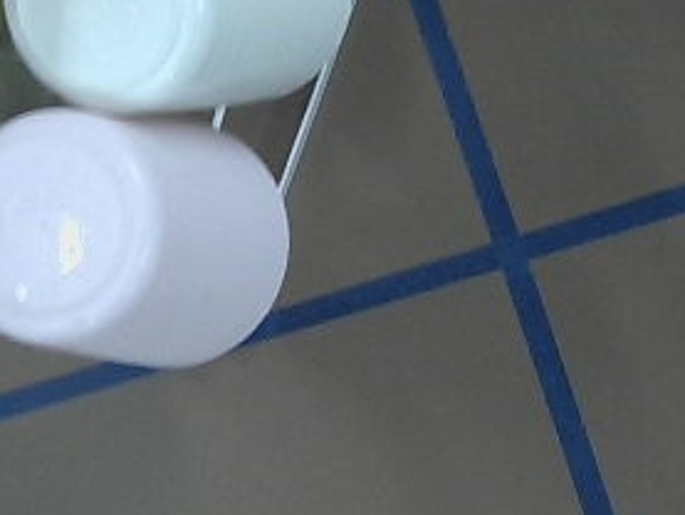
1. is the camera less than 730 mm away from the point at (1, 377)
Yes
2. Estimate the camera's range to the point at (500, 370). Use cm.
The point at (500, 370) sits about 42.1 cm away.
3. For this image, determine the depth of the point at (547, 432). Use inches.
That's 16.5 in.
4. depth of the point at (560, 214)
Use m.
0.418 m or so.
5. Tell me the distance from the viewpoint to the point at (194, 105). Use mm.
It's roughly 298 mm from the lens.
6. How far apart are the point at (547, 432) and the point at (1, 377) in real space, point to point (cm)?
I'd say 20.4 cm.
